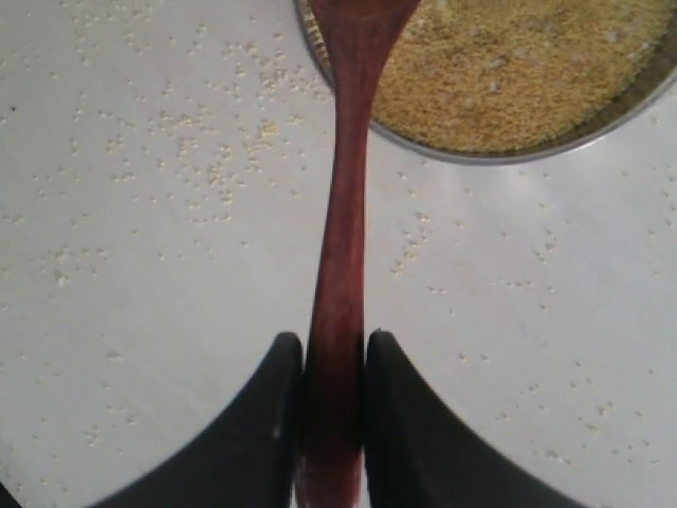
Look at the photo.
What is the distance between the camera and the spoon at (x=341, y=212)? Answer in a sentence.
In this image, the depth of the spoon at (x=341, y=212) is roughly 113 mm.
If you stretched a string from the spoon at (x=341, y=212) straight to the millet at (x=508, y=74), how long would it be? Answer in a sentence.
The segment joining the spoon at (x=341, y=212) and the millet at (x=508, y=74) has a length of 114 mm.
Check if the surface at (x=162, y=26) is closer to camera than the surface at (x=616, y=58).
No
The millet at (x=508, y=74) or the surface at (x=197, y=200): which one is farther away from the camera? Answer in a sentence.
Of the millet at (x=508, y=74) and the surface at (x=197, y=200), the one farther from the camera is the surface at (x=197, y=200).
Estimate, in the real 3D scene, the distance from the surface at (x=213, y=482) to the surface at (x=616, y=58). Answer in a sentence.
The surface at (x=213, y=482) and the surface at (x=616, y=58) sit about 185 mm from each other.
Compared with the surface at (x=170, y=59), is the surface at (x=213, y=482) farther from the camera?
No
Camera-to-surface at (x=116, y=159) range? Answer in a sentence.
The surface at (x=116, y=159) appears at a camera distance of 253 mm.
